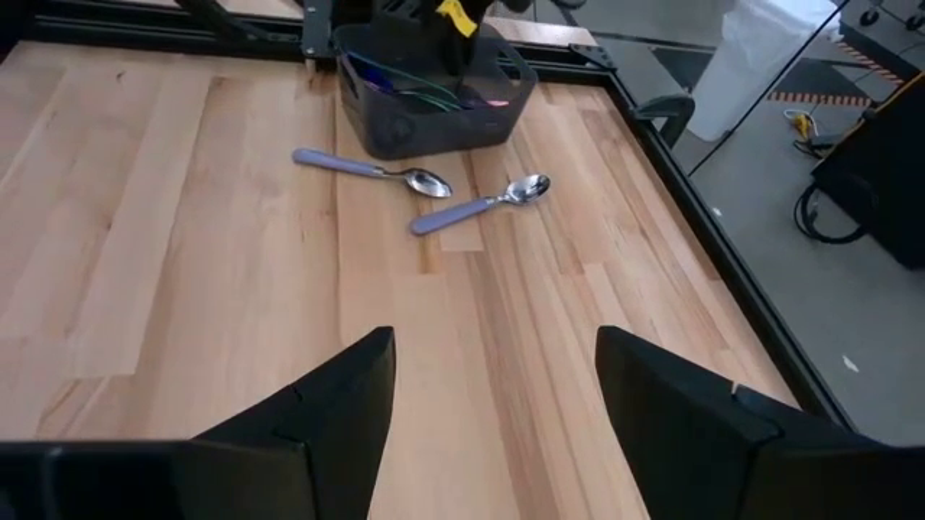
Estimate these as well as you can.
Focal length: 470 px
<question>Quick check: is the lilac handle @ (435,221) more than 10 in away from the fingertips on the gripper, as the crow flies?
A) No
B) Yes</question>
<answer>B</answer>
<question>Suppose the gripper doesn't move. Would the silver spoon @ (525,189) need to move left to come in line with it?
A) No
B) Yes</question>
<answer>B</answer>
